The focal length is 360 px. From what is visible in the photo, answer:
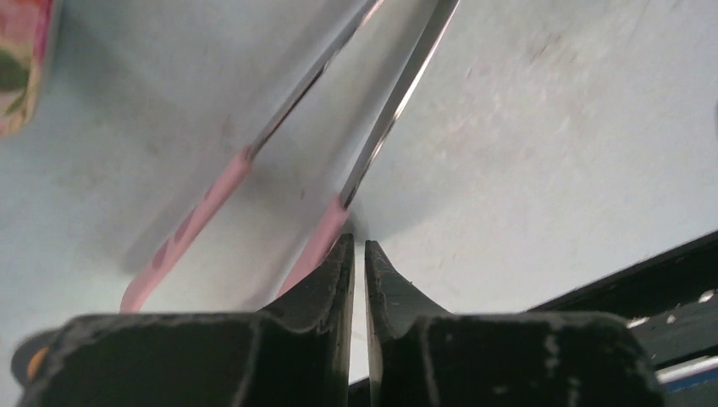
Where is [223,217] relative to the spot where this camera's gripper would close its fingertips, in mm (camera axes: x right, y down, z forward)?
(-55, -12, 1)

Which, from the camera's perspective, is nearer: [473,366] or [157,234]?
[473,366]

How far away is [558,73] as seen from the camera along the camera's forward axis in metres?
0.118

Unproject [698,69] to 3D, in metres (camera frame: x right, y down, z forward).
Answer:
(0.109, -0.043, 0.117)

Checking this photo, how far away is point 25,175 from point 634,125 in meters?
0.230

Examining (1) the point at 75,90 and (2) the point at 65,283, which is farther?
(2) the point at 65,283

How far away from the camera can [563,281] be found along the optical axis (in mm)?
165

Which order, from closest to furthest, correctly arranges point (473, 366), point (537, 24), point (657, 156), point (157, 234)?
point (473, 366) < point (537, 24) < point (657, 156) < point (157, 234)

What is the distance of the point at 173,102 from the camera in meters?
0.126

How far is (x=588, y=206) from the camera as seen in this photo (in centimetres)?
14.4

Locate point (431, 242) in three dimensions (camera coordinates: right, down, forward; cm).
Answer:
(3.0, 1.6, 15.5)

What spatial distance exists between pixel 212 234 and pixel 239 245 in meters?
0.012

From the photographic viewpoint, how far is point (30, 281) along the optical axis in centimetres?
17.3

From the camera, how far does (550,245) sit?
0.155 meters

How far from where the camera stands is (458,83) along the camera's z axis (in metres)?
0.121

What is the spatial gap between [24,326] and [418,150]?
8.75 inches

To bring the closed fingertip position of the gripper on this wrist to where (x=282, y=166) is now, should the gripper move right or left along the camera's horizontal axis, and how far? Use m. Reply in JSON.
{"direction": "left", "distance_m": 0.028}

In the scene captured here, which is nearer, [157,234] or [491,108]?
[491,108]

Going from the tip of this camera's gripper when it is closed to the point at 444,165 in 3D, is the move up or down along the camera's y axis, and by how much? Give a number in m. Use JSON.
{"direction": "up", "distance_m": 0.032}

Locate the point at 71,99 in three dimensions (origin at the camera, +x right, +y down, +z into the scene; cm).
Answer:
(-10.2, -3.7, 12.6)

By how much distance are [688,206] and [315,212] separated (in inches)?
5.87

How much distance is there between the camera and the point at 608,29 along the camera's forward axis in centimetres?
11.1

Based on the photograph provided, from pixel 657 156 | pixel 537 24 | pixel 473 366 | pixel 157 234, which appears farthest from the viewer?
pixel 157 234

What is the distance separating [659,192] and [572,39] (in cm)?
7.4

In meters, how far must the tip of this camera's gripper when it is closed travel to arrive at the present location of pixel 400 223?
0.021

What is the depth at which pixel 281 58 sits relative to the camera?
0.118 m

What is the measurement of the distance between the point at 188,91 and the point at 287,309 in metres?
0.088
